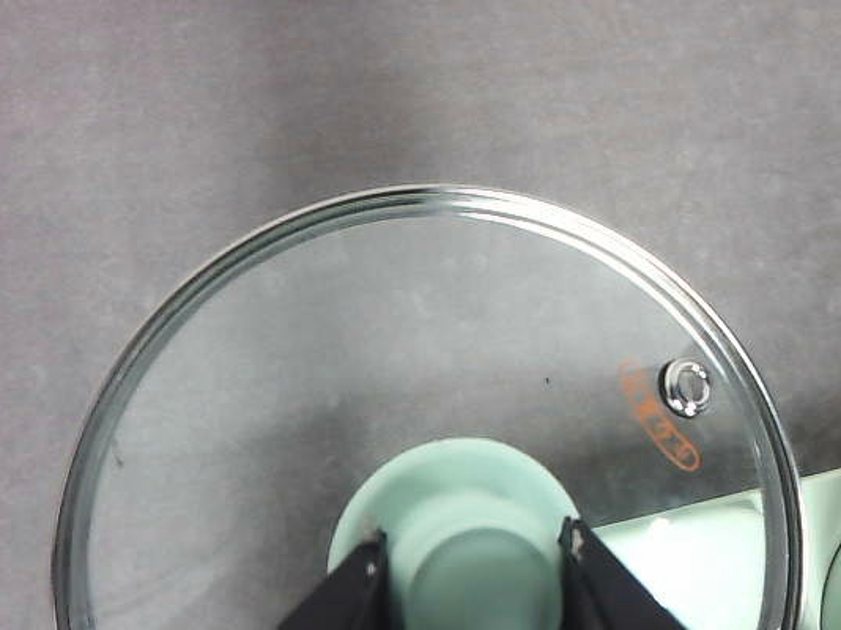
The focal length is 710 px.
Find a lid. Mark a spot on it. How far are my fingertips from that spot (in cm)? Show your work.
Where the fingertips would meet: pixel (482, 550), depth ≈ 12.3 cm
Lid: pixel (386, 322), depth ≈ 39.4 cm
Ahead = object depth - fingertip depth = 39.4 - 12.3 = 27.1 cm
Right of the fingertips ≈ -5.0 cm
Down from the fingertips ≈ -6.1 cm
Straight-line distance = √(ahead² + right² + down²) = √(27.1² + (-5.0)² + (-6.1)²) = 28.2 cm
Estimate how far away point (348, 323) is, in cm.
38.8
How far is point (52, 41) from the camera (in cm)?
41.2
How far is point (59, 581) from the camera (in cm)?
14.1
